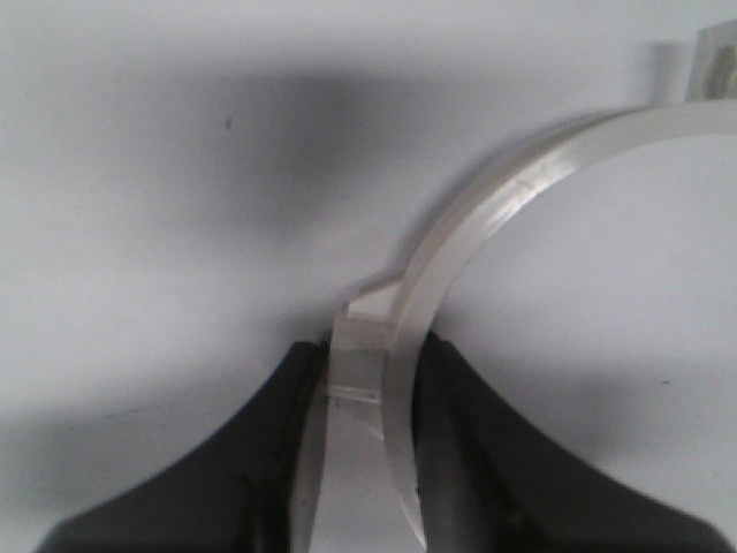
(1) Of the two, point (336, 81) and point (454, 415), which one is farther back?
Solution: Point (336, 81)
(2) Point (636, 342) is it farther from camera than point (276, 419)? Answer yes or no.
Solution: Yes
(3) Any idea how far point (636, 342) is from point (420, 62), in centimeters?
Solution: Roughly 8.9 centimeters
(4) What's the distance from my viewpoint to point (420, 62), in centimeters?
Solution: Roughly 12.7 centimeters
